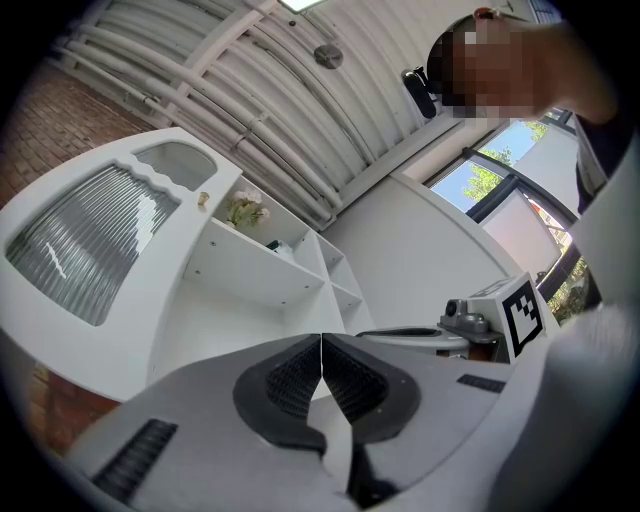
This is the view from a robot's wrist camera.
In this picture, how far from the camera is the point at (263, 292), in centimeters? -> The point at (263, 292) sits about 50.5 cm away.
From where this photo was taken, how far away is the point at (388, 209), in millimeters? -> Approximately 1287 mm.
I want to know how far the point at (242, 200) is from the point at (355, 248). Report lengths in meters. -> Just about 1.045 m.
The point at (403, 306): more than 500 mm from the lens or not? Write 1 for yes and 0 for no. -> 1
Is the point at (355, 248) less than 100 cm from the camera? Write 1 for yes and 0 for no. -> 0
